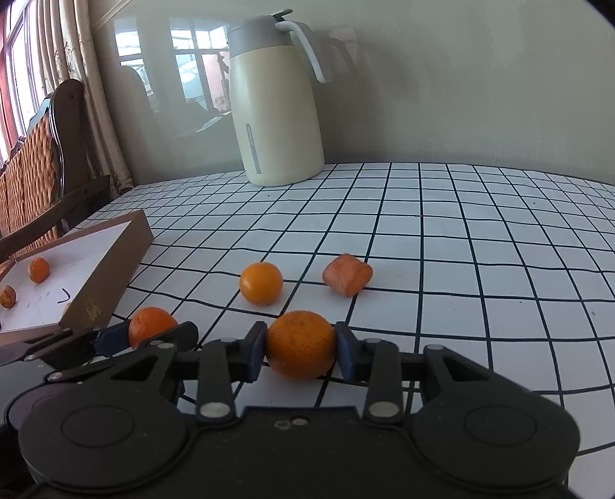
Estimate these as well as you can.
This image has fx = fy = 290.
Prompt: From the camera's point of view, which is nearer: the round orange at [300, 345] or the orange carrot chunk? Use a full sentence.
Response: Of the round orange at [300, 345] and the orange carrot chunk, the shallower in depth is the round orange.

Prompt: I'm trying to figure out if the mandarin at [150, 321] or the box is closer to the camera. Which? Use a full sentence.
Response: Weighing the mandarin at [150, 321] against the box for camera distance, the nearer is the mandarin.

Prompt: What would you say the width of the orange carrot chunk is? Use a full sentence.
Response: From the image, the width of the orange carrot chunk is estimated at 2.9 cm.

